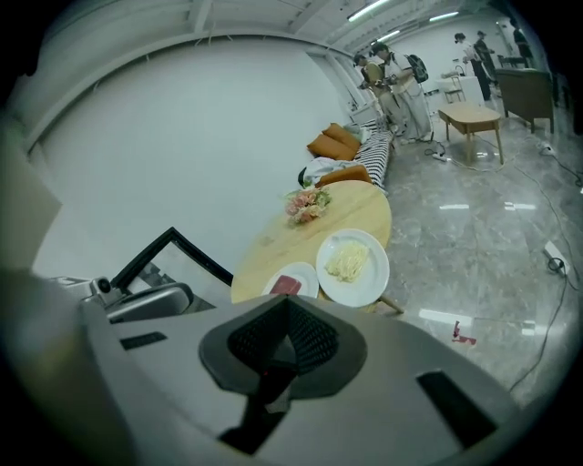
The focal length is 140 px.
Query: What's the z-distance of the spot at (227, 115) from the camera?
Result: The spot at (227, 115) has a depth from the camera of 95.7 cm.
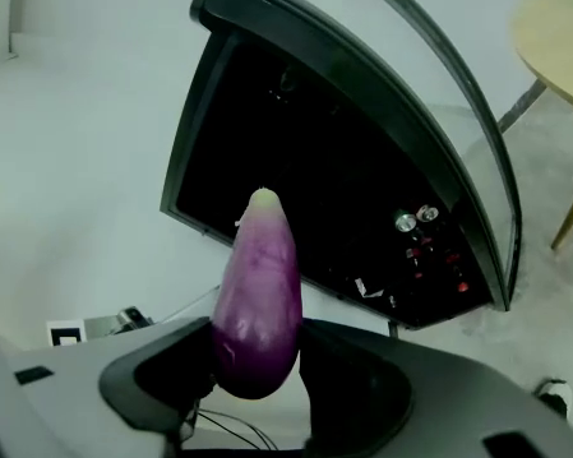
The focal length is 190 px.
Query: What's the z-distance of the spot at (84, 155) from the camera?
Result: The spot at (84, 155) has a depth from the camera of 39.4 cm.
